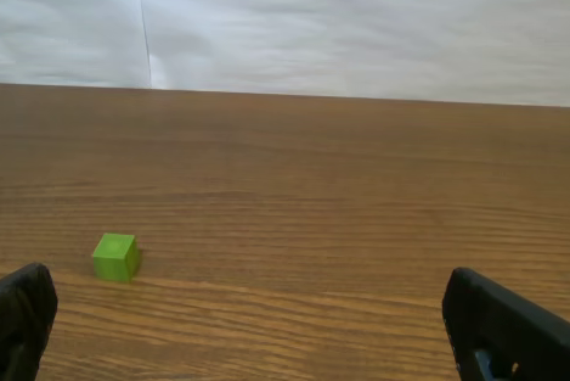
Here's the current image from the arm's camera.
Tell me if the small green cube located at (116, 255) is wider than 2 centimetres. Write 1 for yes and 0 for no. 1
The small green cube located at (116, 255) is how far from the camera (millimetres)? I'd say 307 millimetres.
